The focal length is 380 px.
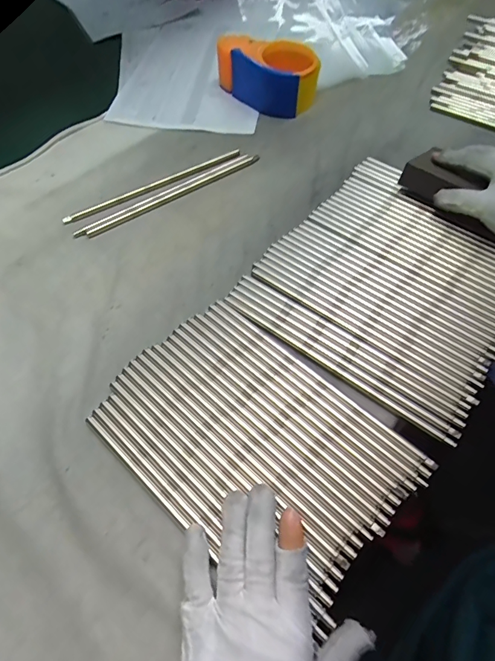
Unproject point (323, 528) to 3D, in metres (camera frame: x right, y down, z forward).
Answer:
(0.053, 0.136, 0.264)

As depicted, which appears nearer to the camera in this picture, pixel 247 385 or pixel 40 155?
pixel 247 385

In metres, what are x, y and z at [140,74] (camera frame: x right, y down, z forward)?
(-0.164, -0.392, 0.588)

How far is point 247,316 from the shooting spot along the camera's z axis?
35.6cm

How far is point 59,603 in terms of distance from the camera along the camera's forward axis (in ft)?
0.826

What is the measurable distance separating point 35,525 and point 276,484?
0.573 ft

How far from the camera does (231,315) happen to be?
357 millimetres

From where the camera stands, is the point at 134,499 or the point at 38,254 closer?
the point at 134,499

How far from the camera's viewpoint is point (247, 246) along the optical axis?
408 mm

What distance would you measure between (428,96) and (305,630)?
638 mm

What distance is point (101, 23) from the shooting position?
72.2cm

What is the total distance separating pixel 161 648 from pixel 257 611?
0.069 m

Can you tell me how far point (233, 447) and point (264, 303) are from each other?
0.448 feet

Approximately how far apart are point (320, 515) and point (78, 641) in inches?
6.82

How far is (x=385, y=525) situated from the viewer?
0.264 m

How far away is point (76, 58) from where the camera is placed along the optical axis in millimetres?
655

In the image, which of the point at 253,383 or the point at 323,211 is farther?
the point at 323,211

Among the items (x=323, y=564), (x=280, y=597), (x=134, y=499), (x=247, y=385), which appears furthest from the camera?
(x=247, y=385)

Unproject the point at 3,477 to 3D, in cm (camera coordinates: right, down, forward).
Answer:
(-18.7, 11.2, 29.4)

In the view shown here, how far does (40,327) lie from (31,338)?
0.013 meters

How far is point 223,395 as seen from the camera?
316mm

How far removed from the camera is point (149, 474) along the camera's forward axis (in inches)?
11.33

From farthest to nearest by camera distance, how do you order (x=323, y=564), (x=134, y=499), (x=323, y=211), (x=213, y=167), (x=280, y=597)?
(x=213, y=167), (x=323, y=211), (x=134, y=499), (x=323, y=564), (x=280, y=597)
